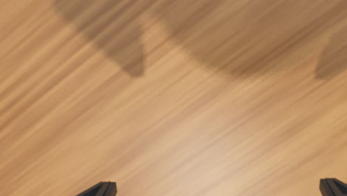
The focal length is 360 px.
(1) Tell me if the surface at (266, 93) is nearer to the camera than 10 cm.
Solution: Nope
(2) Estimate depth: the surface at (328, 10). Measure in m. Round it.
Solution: Approx. 0.16 m
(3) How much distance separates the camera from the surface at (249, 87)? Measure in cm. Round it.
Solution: Approx. 18 cm
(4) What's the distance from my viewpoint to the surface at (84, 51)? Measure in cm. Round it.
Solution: Approx. 18 cm
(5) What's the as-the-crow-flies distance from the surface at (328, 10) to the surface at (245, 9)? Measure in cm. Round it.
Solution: Approx. 4 cm
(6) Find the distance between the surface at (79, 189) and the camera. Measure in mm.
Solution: Approx. 209 mm
